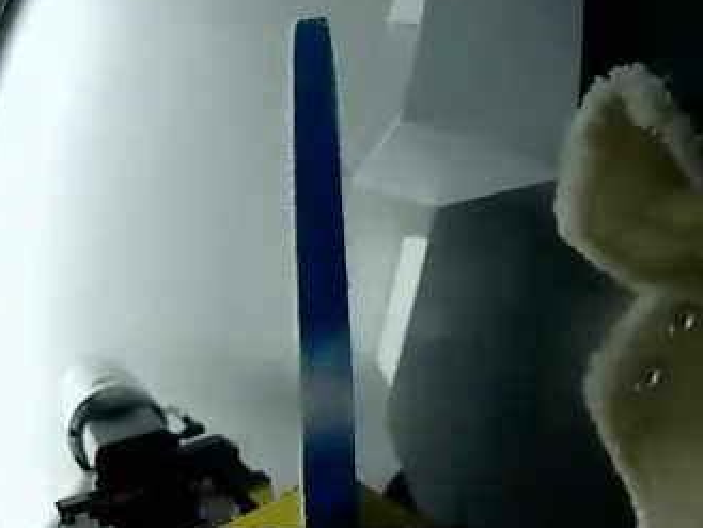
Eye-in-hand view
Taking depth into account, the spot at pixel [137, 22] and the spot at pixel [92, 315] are four feet apart.
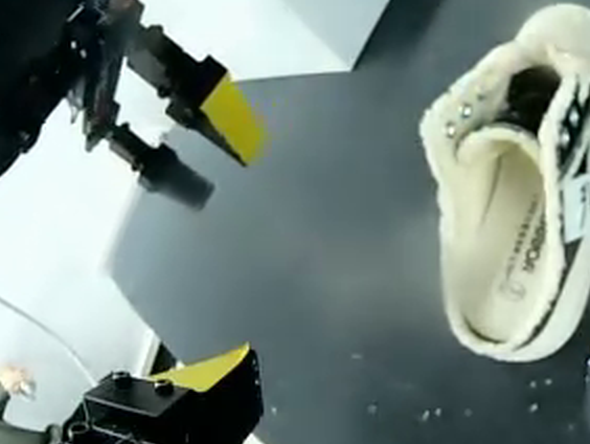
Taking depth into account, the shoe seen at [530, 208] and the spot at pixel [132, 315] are six feet apart.
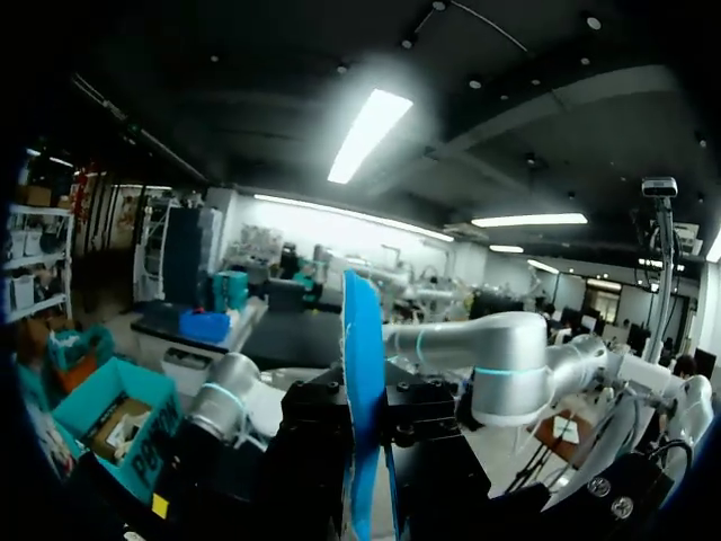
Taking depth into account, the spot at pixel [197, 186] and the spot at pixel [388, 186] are seventeen feet apart.
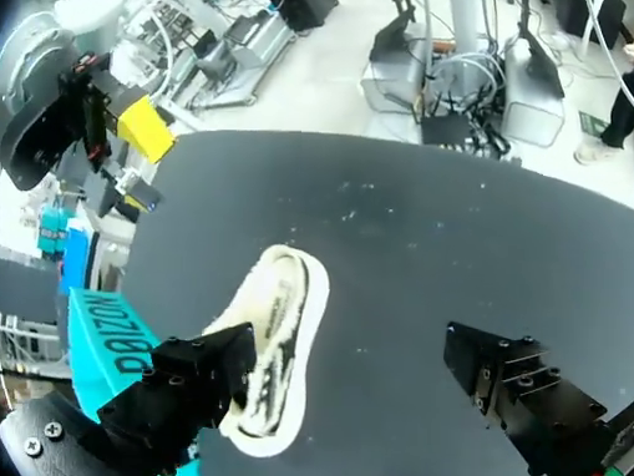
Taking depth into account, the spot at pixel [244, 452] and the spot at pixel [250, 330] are one foot apart.
